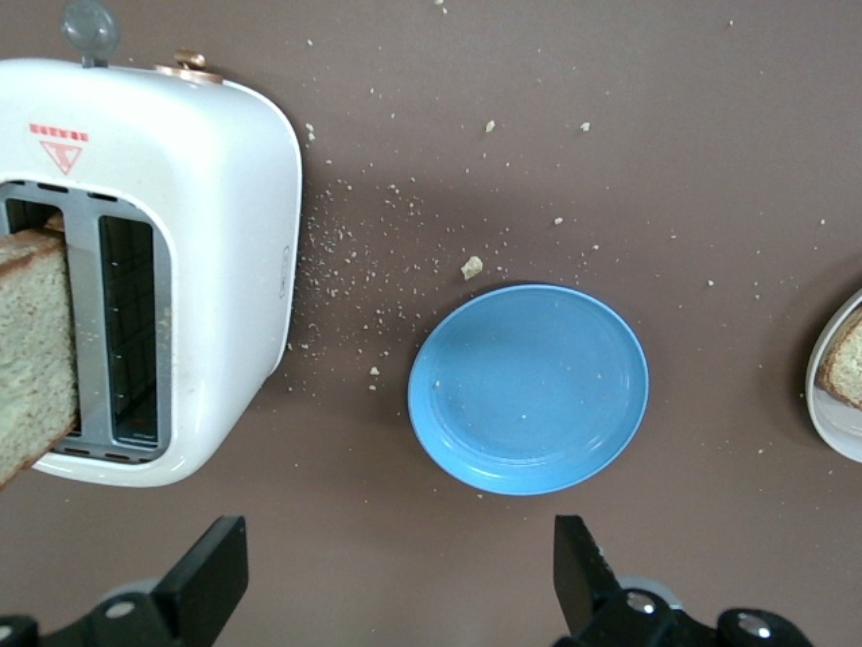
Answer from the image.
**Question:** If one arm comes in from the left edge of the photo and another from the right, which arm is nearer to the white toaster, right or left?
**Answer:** Left

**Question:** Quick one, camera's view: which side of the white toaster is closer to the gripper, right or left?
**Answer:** Right

